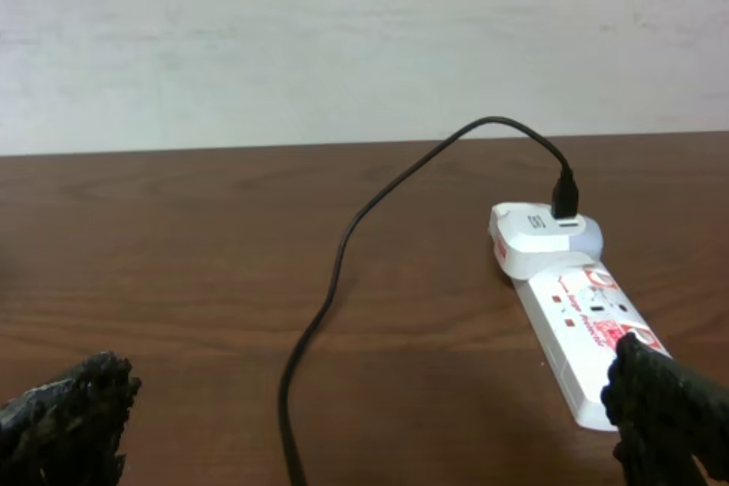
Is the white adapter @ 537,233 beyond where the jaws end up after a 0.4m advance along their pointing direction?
nope
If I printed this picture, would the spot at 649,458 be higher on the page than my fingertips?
Nope.
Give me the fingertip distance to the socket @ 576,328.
Approximately 0.24m.
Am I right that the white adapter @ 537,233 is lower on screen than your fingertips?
Nope.
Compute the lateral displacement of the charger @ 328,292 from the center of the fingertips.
My estimate is 0.02m left.
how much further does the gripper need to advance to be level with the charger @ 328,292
Roughly 0.24m ahead of the tips.
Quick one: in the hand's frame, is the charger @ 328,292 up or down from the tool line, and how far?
You'd move 0.13m down.
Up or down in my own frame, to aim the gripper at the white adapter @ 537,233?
It's down.
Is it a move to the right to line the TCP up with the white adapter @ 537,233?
yep
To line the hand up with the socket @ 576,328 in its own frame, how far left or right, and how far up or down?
It's 0.13m right and 0.11m down.
